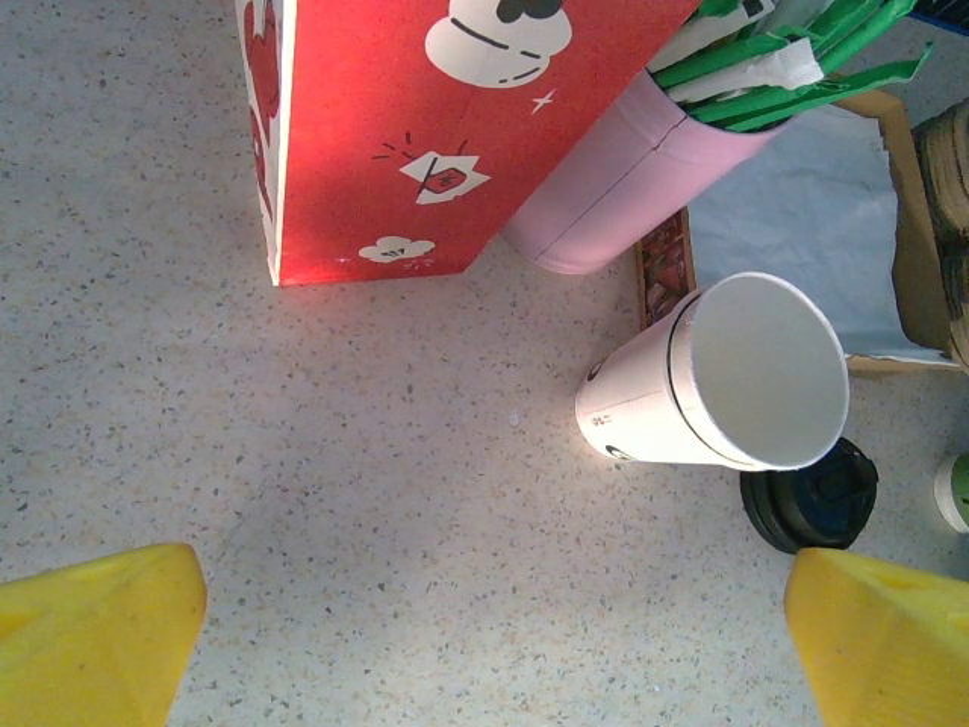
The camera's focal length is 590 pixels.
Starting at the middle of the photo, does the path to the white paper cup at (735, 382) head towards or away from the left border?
away from
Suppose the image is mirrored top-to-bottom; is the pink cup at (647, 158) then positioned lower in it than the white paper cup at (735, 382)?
yes
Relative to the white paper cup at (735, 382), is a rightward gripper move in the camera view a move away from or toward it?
toward
